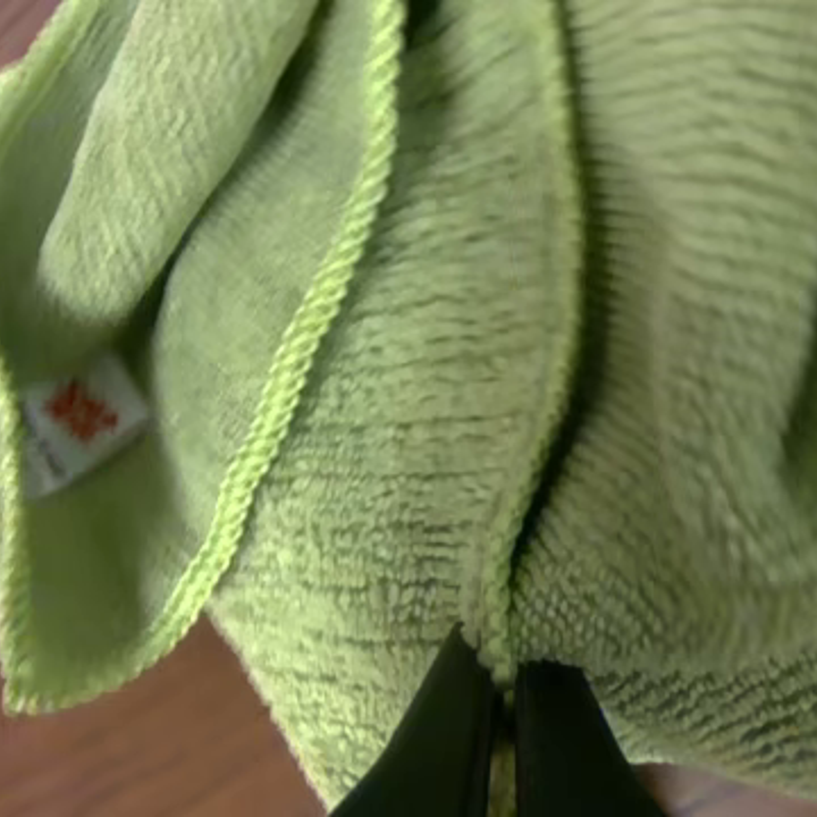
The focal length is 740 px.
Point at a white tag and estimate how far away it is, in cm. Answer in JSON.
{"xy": [87, 411], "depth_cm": 12.0}
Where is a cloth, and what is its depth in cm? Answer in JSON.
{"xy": [661, 321], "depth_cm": 9.1}
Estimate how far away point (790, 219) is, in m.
0.09
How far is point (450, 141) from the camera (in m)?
0.11
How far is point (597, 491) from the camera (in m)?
0.09
